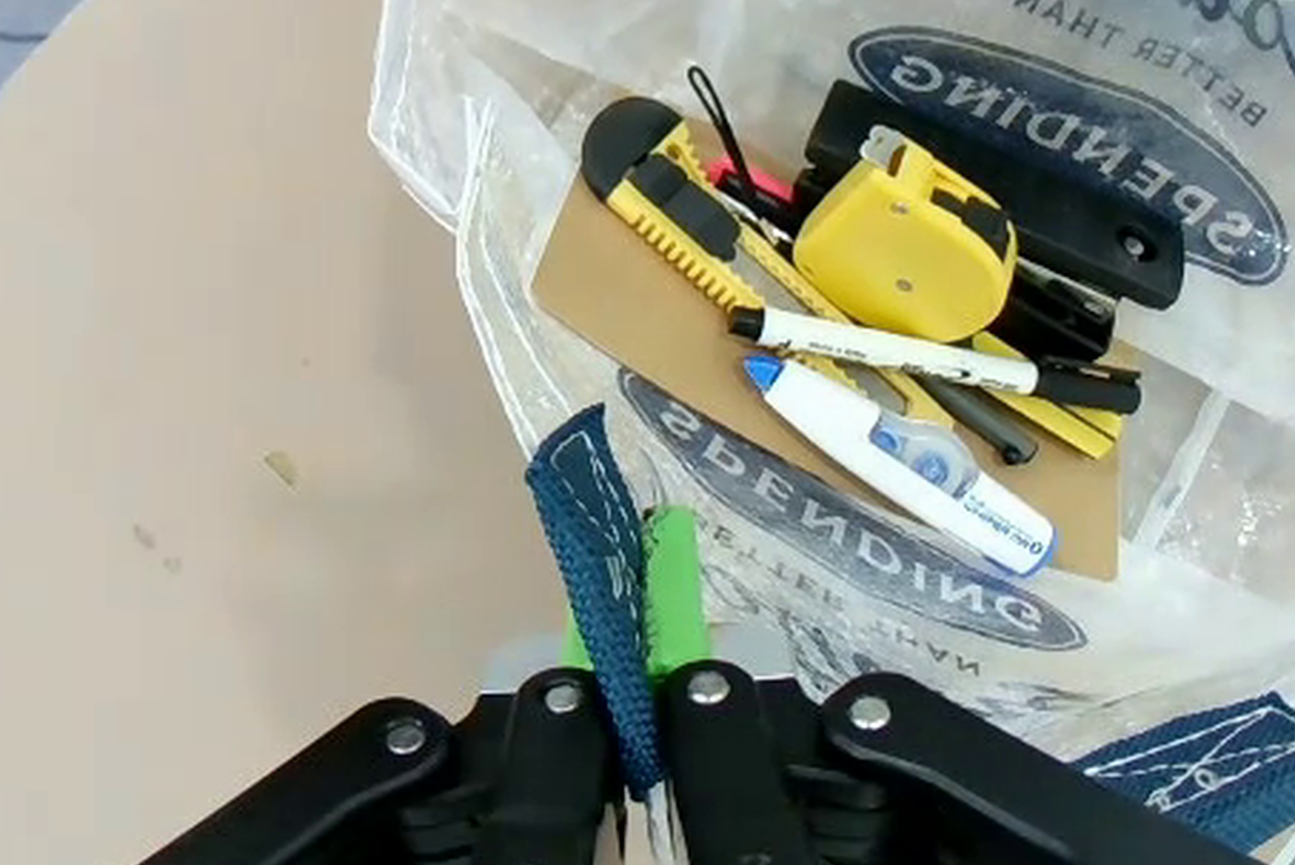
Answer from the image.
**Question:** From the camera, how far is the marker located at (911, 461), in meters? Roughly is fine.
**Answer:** 0.21

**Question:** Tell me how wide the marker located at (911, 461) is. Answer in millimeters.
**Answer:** 17

